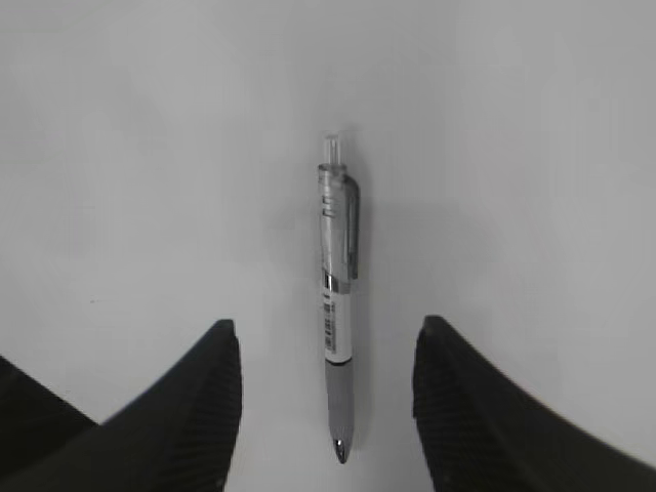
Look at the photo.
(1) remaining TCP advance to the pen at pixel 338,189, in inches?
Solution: About 3.2 inches, forward only.
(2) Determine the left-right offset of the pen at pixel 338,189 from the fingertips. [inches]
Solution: Roughly 0.3 inches right for the pen at pixel 338,189.
